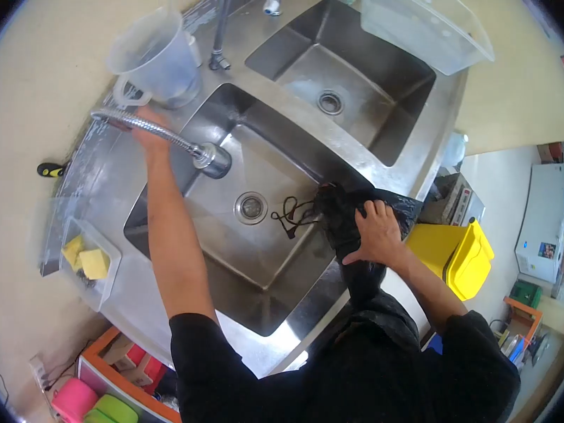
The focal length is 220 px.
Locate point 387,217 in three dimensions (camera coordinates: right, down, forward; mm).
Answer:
(212, 12, 398)

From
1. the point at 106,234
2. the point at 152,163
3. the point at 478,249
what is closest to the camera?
the point at 152,163

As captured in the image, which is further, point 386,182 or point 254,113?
point 254,113

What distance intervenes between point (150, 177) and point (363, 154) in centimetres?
44.5

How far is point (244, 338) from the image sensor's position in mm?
461

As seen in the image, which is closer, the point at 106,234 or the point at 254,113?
the point at 106,234

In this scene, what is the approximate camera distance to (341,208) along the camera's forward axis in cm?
47.8

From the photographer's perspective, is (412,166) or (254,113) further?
(254,113)

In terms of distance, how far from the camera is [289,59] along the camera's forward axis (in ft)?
2.42

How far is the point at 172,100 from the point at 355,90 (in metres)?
0.74

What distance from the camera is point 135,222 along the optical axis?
0.44 meters

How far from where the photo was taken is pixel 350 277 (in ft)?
1.51

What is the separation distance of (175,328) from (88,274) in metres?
0.42

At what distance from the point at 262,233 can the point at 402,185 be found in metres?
0.50

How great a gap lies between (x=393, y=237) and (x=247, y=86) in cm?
45.7

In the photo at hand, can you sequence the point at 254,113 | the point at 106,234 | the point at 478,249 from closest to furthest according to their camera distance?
the point at 106,234
the point at 254,113
the point at 478,249

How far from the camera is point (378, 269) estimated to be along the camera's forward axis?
44.4 centimetres

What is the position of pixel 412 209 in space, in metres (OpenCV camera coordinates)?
(0.322, -0.007, 0.465)

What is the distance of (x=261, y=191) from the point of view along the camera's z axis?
30.02 inches

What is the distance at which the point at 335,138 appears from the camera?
0.47 metres

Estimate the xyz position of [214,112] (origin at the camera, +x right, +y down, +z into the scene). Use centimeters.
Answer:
(-23.5, -34.7, 67.7)

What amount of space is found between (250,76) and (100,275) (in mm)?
633

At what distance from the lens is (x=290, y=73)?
0.74 meters
